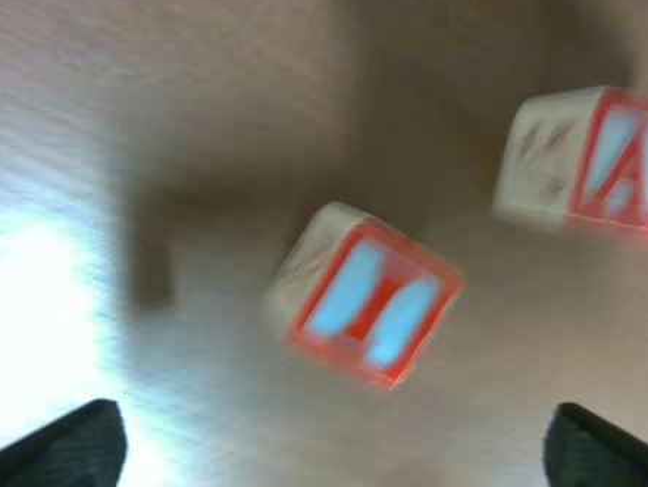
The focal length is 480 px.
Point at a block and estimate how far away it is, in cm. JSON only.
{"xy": [362, 293], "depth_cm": 10.2}
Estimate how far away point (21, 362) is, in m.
0.116
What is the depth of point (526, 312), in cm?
14.9
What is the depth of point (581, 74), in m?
0.135
